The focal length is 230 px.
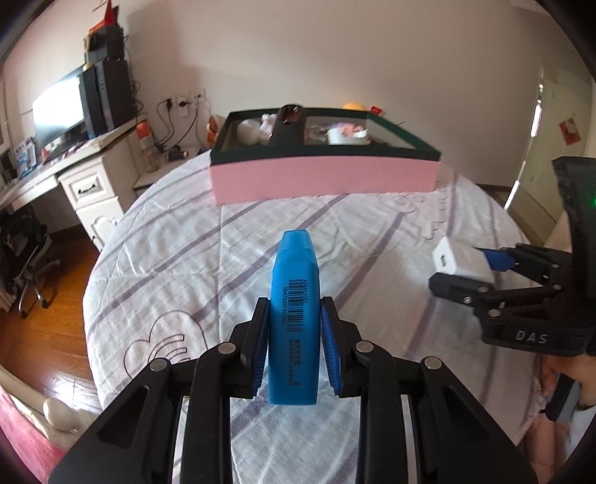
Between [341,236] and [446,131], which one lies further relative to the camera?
[446,131]

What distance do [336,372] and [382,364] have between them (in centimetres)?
1.6

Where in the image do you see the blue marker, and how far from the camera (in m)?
(295, 317), 0.102 m

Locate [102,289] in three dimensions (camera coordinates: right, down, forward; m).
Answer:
(-0.165, 0.038, 0.146)

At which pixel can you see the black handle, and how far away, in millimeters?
(287, 125), 276 millimeters

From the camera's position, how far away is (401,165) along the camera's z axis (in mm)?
235

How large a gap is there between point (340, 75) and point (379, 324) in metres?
1.400

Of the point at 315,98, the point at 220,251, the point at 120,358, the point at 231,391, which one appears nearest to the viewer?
the point at 231,391

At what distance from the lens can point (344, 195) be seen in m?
0.250

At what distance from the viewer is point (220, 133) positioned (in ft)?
0.856

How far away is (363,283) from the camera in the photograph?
0.161 meters

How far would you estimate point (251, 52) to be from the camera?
2.901ft

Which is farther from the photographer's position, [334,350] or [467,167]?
[467,167]

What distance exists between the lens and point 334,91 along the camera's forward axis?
1.114 meters

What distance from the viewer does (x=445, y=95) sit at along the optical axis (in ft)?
3.773

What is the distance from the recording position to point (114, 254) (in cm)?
17.6

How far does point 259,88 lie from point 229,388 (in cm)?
134.2

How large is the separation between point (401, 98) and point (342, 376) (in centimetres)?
166.6

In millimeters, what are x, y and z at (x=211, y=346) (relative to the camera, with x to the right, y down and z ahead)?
(-49, 61, 123)
